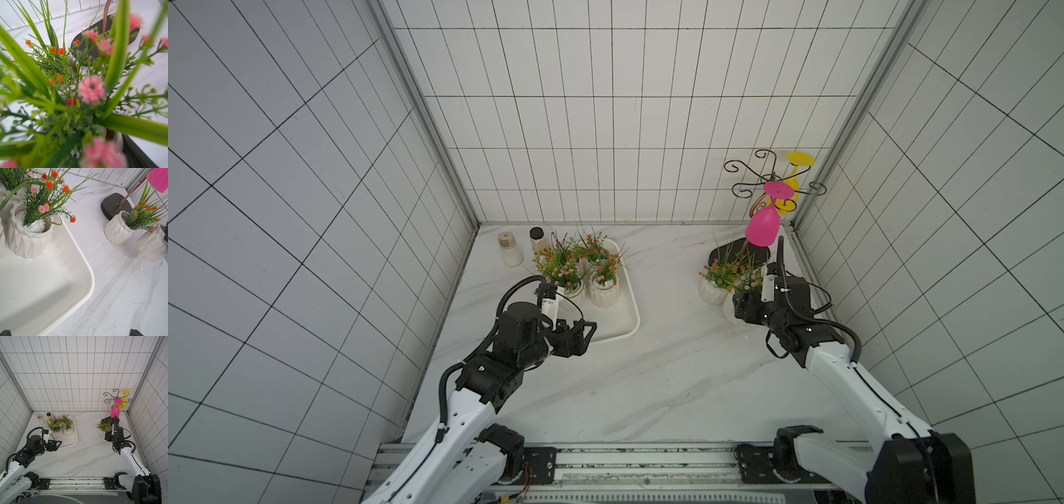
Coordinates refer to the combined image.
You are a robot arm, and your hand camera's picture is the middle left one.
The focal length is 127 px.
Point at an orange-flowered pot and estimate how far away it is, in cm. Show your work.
Pixel: (118, 231)
Opposite edges: (111, 219), (129, 238)
Apparent size = √((129 − 111)² + (238 − 219)²) = 26 px
Actual size ≈ 8.6 cm
Distance = focal length × actual size / apparent size = 127 × 8.6 / 26 = 42.0 cm
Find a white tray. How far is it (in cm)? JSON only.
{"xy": [26, 291], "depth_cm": 26.8}
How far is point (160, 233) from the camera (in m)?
0.368
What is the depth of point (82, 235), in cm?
41.7
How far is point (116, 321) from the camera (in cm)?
34.7
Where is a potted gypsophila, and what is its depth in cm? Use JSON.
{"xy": [153, 245], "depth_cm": 38.6}
